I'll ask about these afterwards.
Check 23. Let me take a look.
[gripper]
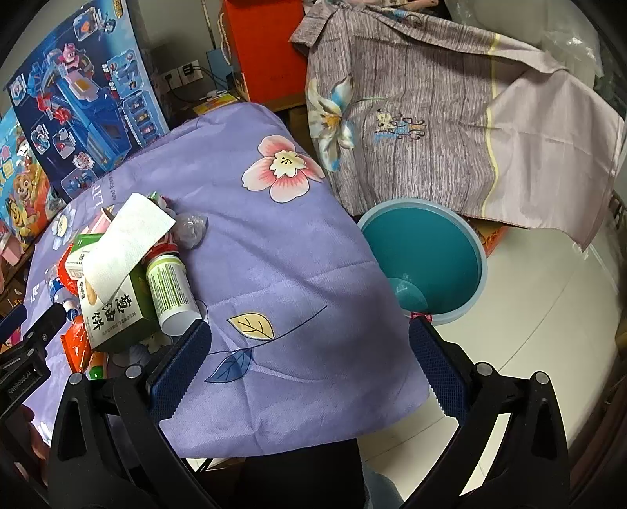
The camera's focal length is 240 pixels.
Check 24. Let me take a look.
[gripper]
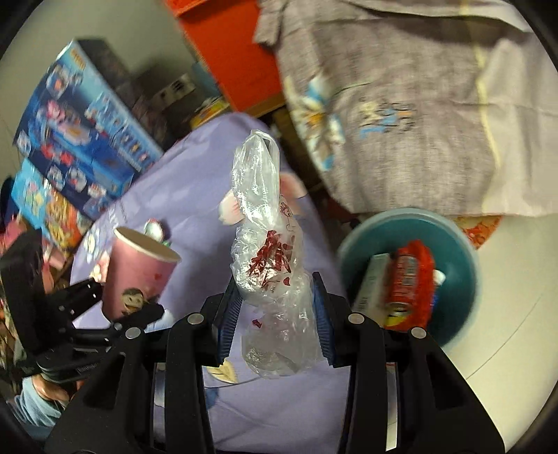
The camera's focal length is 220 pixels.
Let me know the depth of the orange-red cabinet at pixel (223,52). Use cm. 41.4 centimeters
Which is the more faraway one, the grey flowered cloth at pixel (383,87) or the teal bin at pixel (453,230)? The grey flowered cloth
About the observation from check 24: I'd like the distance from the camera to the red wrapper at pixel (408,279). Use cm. 28.1 centimeters
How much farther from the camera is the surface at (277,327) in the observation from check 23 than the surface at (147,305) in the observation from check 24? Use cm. 8.4 centimeters
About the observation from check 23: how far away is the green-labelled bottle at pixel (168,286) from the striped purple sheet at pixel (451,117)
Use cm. 64.2 centimeters
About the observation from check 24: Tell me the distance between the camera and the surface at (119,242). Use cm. 14.4 centimeters
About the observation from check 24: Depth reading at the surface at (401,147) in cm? 30.7 centimeters
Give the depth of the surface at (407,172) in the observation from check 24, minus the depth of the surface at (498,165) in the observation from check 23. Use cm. -9.4 centimeters
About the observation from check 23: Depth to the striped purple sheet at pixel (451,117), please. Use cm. 43.7 centimeters
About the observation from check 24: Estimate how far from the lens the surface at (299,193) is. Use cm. 34.2 centimeters
